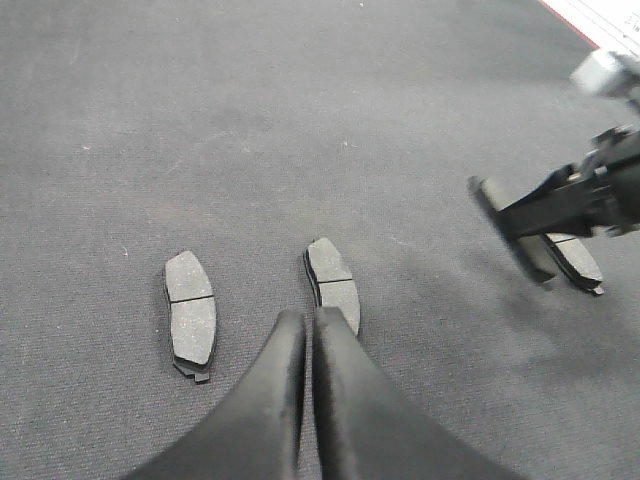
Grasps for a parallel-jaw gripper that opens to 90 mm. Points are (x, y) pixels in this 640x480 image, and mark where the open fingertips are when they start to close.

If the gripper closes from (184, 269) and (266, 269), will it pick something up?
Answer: No

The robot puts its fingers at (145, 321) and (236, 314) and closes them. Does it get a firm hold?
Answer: Yes

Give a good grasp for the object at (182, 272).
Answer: [[153, 314], [227, 305]]

